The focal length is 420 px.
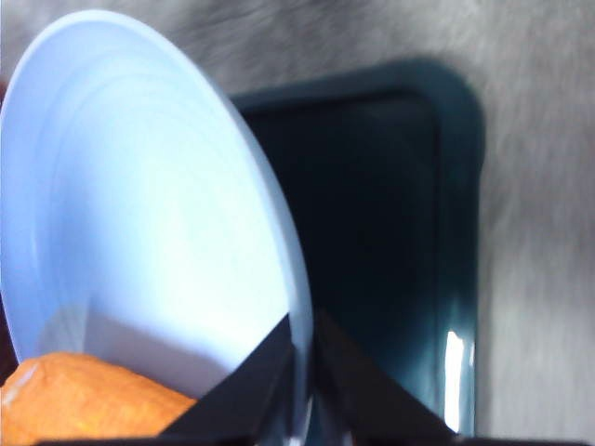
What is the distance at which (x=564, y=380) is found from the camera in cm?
12.9

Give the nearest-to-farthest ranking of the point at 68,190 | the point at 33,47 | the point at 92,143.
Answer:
the point at 33,47 → the point at 92,143 → the point at 68,190

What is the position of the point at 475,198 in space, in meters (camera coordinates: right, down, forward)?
(0.056, -0.008, 0.137)

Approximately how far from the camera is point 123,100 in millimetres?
163

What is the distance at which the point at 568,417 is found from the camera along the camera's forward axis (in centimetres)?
12.8

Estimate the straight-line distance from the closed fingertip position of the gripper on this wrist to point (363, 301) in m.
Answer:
0.04

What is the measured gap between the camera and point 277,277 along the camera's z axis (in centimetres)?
13.4

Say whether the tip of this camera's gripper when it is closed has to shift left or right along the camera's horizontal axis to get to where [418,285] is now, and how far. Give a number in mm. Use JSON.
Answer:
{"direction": "right", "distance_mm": 39}

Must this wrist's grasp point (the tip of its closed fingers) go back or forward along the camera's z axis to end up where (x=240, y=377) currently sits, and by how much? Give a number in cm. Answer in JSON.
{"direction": "back", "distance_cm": 4.1}

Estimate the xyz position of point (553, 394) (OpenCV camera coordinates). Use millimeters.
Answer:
(77, 54, 130)

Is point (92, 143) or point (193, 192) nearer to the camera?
point (193, 192)

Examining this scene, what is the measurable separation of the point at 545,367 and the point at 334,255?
3.12 inches

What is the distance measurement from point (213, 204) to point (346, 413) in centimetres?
9.8

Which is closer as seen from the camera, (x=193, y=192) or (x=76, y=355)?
(x=193, y=192)

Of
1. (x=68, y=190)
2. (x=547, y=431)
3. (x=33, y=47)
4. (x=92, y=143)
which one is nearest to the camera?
(x=547, y=431)

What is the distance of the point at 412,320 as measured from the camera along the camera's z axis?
0.15 meters

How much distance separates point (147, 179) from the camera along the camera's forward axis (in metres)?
0.17

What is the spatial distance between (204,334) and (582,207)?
5.38 inches

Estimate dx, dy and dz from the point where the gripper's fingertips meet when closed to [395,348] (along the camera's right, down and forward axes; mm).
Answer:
(32, 17, 31)

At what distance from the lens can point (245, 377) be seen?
8.2cm

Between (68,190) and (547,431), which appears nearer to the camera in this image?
(547,431)

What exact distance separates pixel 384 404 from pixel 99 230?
0.17 m

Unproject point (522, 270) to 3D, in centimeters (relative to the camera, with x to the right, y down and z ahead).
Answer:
(6.9, 1.6, 13.4)

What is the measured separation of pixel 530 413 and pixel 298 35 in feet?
0.53

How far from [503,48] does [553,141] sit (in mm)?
34

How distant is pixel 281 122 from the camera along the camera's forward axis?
0.576ft

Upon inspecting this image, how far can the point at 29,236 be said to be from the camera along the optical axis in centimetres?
21.9
